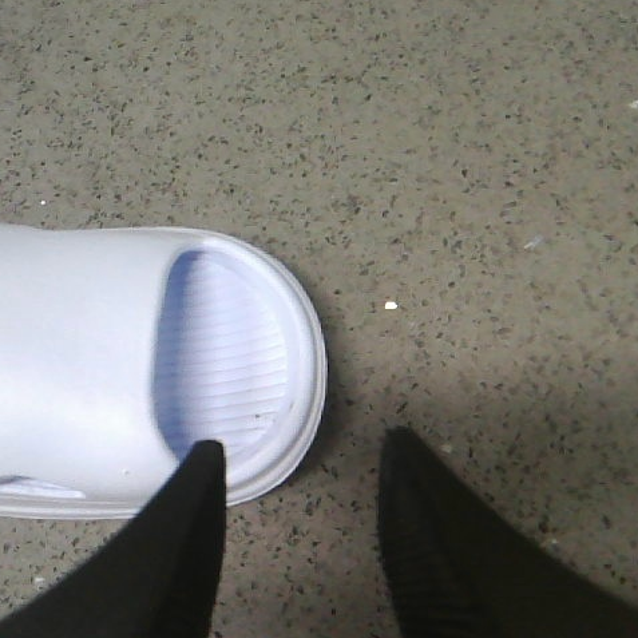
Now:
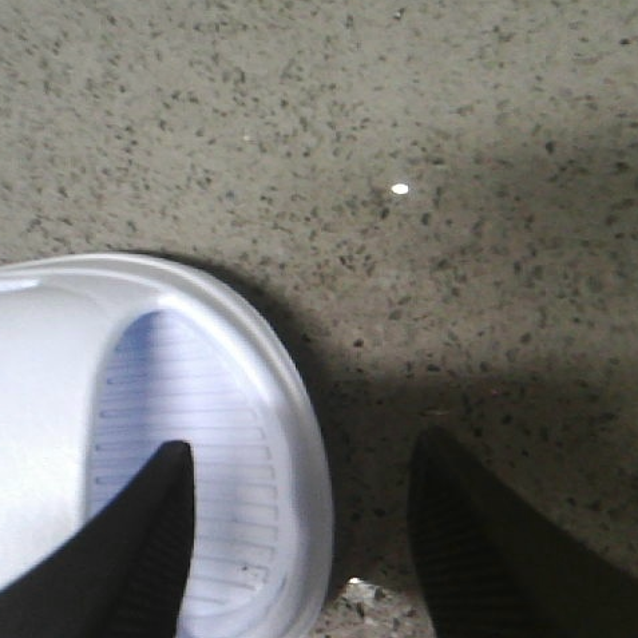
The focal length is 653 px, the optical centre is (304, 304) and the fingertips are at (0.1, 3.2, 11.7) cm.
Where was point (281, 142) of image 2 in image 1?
[286, 168]
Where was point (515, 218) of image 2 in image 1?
[443, 213]
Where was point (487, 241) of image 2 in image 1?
[425, 227]
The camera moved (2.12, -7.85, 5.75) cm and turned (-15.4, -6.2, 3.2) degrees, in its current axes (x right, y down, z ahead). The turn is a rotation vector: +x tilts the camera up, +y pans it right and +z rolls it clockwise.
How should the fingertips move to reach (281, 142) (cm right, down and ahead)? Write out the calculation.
Same point in image 1: (286, 168)
Lens distortion: small
Corrected for the turn = (286, 168) rotated by (15.4, 6.2, -3.2) degrees = (345, -32)
Disparity in y = -32 - 142 = -174 px
Pixels from centre = -32 - 304 = -336 px
Depth = (focal length * move down - pixels from centre * move ahead) / disparity = (653 * (-7.85) - (-336) * 5.75) / (-174) = (-5126.05 - (-1932)) / (-174) = -3194.05 / (-174) = 18.4 cm
Right of the camera = (x - centre x) * depth / focal length = (281 - 304) * 18.4 / 653 = -0.6 cm
Down from the camera = (y - centre y) * depth / focal length = (142 - 304) * 18.4 / 653 = -4.6 cm
Offset = (right, down, depth) - fingertips = (-0.6, -4.6, 18.4) - (0.1, 3.2, 11.7) = (-0.7, -7.8, 6.7) cm
Between the fingers? no
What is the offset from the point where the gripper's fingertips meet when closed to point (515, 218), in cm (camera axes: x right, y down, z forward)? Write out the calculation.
Same point in image 1: (443, 213)
Lens distortion: small
Corrected for the turn = (443, 213) rotated by (15.4, 6.2, -3.2) degrees = (523, 5)
Disparity in y = 5 - 218 = -213 px
Pixels from centre = 5 - 304 = -299 px
Depth = (focal length * move down - pixels from centre * move ahead) / disparity = (653 * (-7.85) - (-299) * 5.75) / (-213) = (-5126.05 - (-1719.25)) / (-213) = -3406.8 / (-213) = 16.0 cm
Right of the camera = (x - centre x) * depth / focal length = (515 - 304) * 16.0 / 653 = 5.2 cm
Down from the camera = (y - centre y) * depth / focal length = (218 - 304) * 16.0 / 653 = -2.1 cm
Offset = (right, down, depth) - fingertips = (5.2, -2.1, 16.0) - (0.1, 3.2, 11.7) = (5.1, -5.3, 4.3) cm
Between the fingers? no
